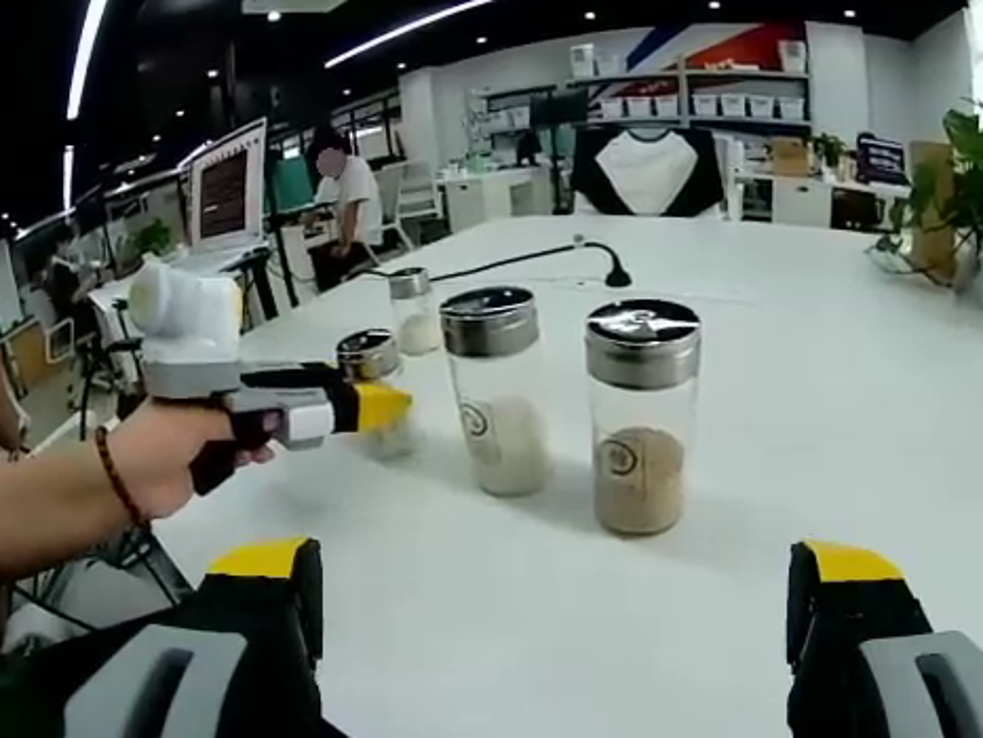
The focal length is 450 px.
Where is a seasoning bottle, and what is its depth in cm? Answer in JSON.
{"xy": [640, 338], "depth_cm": 18.4}
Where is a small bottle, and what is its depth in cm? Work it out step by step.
Pixel: (412, 285)
Edge pixels: (405, 268), (422, 353)
Size in the image = sqrt((422 - 405)**2 + (353 - 268)**2) = 87 px
True size ~ 9.3 cm
Distance from the camera = focal length * true size / size in the image = 450 * 9.3 / 87 = 48.1 cm
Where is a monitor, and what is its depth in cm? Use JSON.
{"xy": [228, 169], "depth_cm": 66.8}
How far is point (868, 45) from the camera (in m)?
3.197
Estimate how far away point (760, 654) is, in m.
0.151
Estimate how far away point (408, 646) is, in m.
0.173
